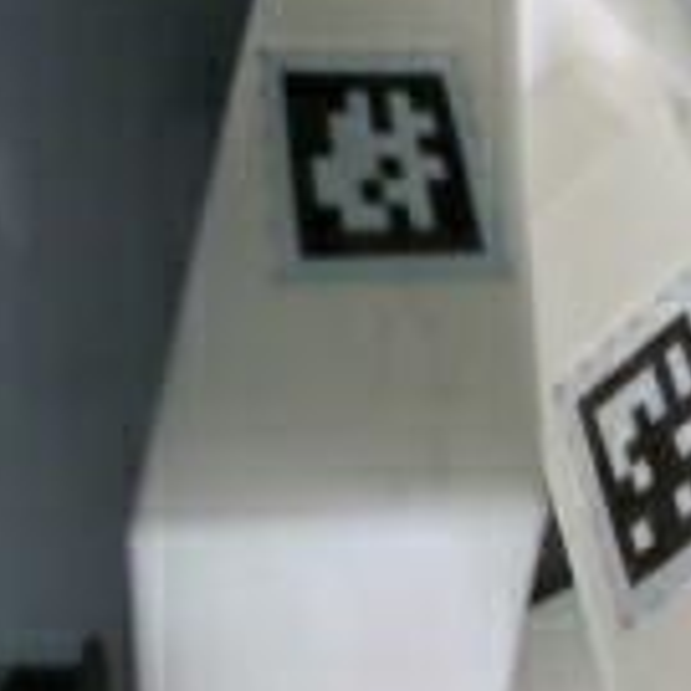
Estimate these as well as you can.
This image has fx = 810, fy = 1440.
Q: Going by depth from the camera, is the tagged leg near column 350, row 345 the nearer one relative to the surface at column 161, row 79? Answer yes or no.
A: yes
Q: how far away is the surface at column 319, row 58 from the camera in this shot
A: Relative to the camera, the surface at column 319, row 58 sits at a depth of 9.1 cm.
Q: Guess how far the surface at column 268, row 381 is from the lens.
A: Seen from the camera, the surface at column 268, row 381 lies at a depth of 6.8 cm.
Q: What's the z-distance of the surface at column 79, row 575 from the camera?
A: The distance from the camera to the surface at column 79, row 575 is 22.0 cm.
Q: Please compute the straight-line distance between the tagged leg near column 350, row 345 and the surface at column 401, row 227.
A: distance from the tagged leg near column 350, row 345 to the surface at column 401, row 227 is roughly 1.2 cm
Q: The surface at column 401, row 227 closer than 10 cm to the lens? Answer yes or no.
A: yes
